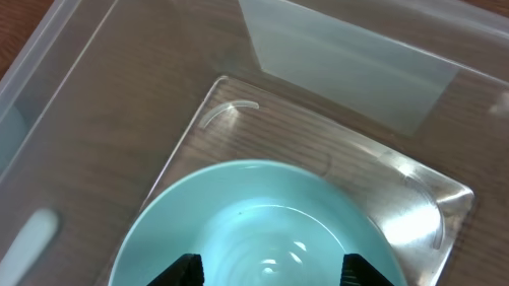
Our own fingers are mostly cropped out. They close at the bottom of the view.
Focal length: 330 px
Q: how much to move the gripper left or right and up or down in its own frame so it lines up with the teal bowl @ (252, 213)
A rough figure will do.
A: 1 cm to the left, then 2 cm down
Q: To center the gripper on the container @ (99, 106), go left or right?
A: left
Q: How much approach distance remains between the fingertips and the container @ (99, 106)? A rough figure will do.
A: 9 cm
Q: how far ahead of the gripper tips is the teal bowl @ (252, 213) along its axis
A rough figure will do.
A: 6 cm
